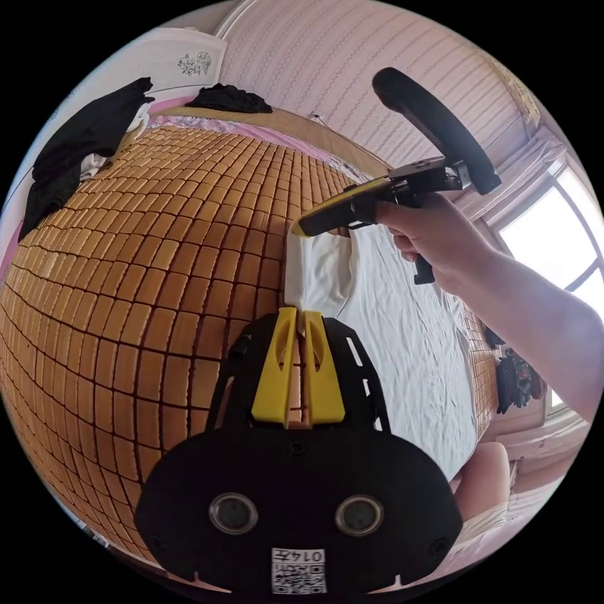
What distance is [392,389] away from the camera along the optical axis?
0.20 metres

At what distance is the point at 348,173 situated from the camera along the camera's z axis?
0.46 metres

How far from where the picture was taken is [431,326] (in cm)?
31.3

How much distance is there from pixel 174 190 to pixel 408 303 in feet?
1.40

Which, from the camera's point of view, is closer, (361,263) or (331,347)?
(331,347)

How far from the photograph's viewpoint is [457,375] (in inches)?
11.88

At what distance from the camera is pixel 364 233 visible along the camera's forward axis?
12.29 inches

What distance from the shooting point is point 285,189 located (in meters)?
0.27

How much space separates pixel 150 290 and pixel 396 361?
0.31 m

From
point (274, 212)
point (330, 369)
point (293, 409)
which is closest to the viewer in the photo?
point (330, 369)

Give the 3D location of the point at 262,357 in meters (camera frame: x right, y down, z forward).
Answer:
(-0.020, 0.023, 0.082)

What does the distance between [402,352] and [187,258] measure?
0.31m

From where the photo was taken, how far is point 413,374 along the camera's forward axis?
9.18 inches

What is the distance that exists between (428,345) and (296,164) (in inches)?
19.01

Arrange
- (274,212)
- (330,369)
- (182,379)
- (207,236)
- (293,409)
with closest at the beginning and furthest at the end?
1. (330,369)
2. (182,379)
3. (293,409)
4. (207,236)
5. (274,212)

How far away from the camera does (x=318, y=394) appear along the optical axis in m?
0.07

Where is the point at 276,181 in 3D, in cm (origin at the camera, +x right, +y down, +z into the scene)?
(-4.8, -22.9, 27.0)

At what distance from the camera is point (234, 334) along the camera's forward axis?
14.8cm

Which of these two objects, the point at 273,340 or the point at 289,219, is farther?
the point at 289,219

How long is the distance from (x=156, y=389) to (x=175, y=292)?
0.09 metres

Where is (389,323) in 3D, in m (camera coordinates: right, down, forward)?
(0.131, 0.023, 0.252)

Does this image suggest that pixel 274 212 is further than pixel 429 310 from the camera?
No

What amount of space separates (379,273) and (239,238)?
23.1 centimetres
